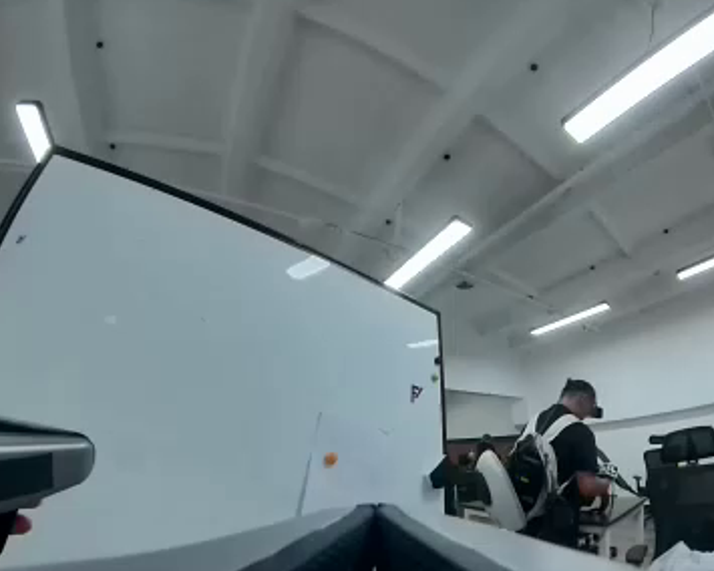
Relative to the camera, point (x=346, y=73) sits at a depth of 2.36 meters.
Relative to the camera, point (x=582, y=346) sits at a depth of 4.37 meters.
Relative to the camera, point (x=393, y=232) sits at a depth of 3.82 meters.
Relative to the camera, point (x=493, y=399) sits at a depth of 4.93 meters.
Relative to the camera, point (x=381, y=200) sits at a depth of 3.32 meters.
